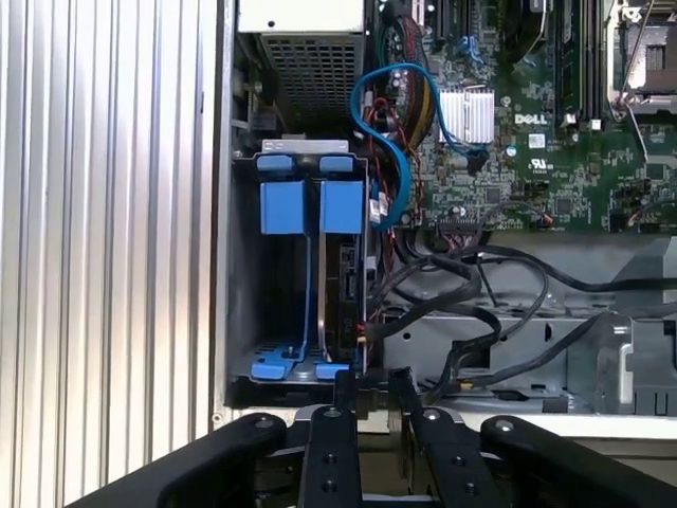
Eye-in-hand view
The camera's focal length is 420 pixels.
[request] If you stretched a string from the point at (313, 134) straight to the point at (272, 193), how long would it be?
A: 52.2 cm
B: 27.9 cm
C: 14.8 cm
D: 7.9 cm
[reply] C: 14.8 cm
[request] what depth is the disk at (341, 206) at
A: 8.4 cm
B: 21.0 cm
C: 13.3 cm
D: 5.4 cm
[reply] B: 21.0 cm
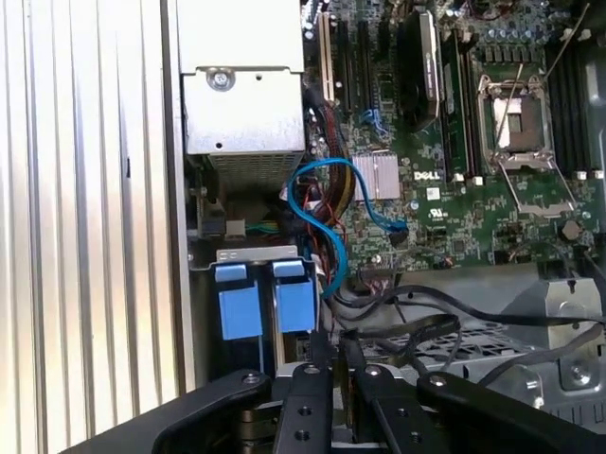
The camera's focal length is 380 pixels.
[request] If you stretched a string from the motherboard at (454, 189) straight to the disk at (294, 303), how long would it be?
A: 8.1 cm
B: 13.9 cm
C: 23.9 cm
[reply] C: 23.9 cm
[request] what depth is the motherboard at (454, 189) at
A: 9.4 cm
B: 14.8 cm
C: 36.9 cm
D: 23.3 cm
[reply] C: 36.9 cm
